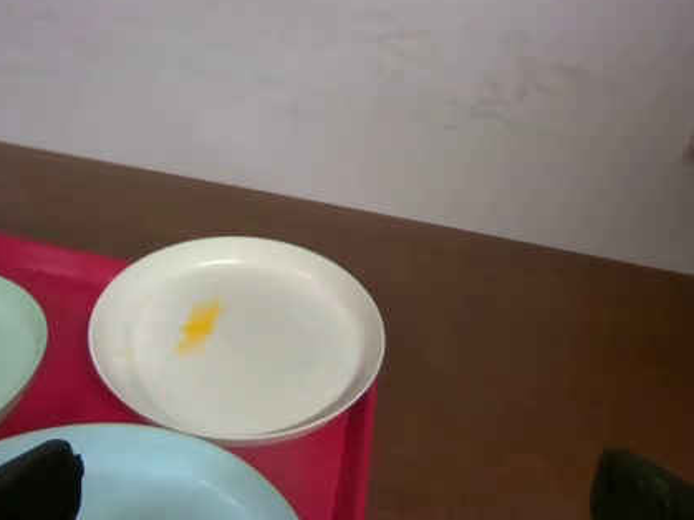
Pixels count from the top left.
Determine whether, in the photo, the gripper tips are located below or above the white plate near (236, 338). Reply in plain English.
In the photo, the gripper tips are below the white plate near (236, 338).

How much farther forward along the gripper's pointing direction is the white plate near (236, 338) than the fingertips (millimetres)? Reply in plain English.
The along-axis distance from the fingertips to the white plate near (236, 338) works out to 239 millimetres.

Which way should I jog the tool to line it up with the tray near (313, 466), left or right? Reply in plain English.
Relative to the end effector, the tray near (313, 466) falls on the left.

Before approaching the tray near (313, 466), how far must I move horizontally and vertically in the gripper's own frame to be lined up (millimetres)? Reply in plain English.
The in-plane displacement from the gripper axis to the tray near (313, 466) amounts to 12 millimetres left and 147 millimetres down.

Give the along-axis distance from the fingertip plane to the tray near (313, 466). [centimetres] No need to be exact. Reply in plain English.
The approach-axis offset between the TCP and the tray near (313, 466) is 15 centimetres.

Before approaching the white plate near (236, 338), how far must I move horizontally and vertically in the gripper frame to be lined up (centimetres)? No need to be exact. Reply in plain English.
To line the gripper up with the white plate near (236, 338) in its own frame, it should move 7 centimetres left and 12 centimetres down.

